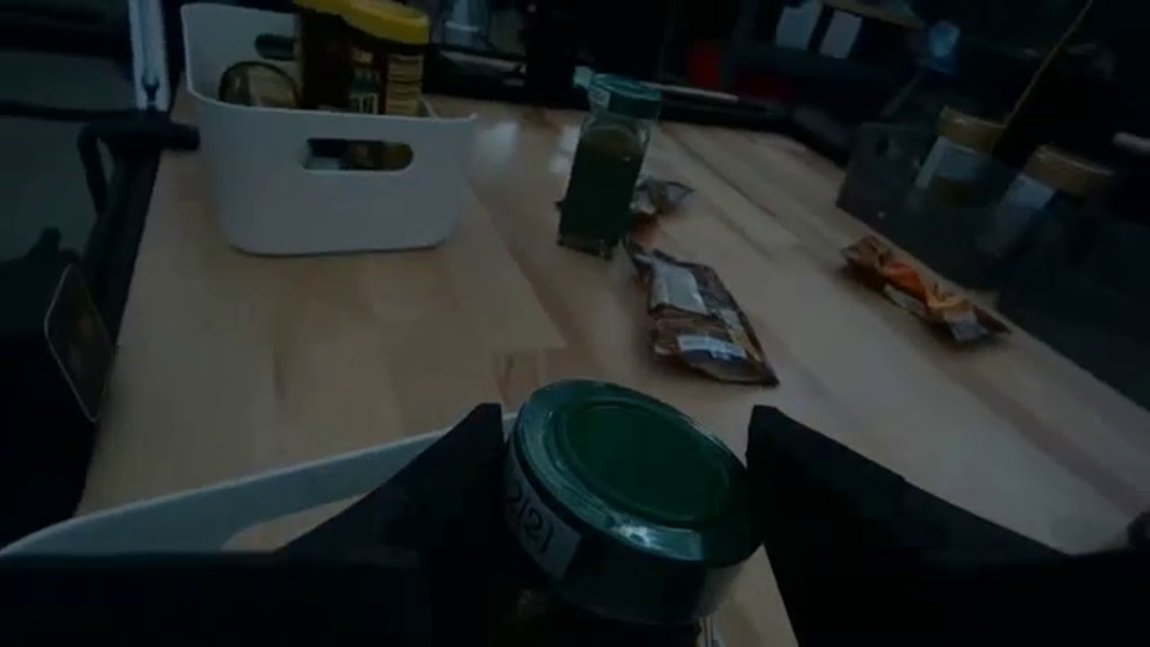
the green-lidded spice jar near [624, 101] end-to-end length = 109mm
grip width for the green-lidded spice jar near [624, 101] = 42mm
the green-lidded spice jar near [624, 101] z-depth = 340mm
